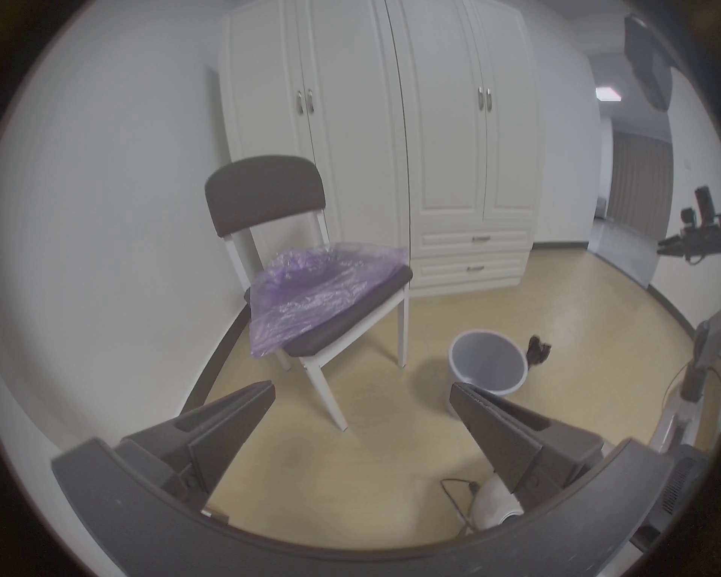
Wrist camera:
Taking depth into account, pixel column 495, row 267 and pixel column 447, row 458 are 1021 millimeters apart.
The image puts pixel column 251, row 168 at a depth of 465 millimeters.
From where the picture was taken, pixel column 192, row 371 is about 631 millimeters away.
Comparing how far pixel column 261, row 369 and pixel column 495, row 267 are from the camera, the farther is pixel column 495, row 267.
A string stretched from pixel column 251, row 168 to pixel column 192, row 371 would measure 824 millimeters.
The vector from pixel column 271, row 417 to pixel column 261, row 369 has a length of 255 millimeters.
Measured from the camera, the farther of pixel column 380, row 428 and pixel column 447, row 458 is pixel column 380, row 428.
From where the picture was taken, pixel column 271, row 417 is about 602 millimeters away.
